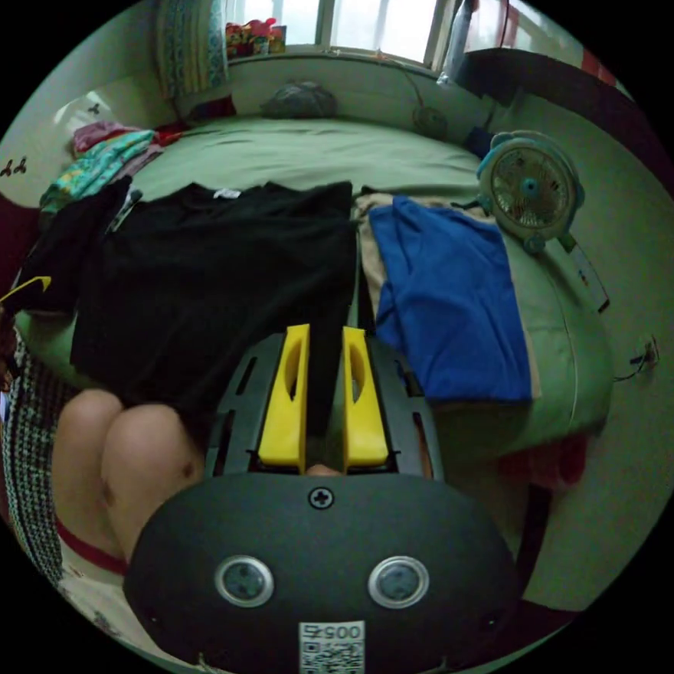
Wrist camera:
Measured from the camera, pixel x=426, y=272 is 27.4 cm away.
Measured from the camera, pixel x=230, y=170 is 49.4 cm away.
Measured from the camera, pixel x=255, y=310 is 29.6 cm away.
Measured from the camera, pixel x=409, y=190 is 45.9 cm away.
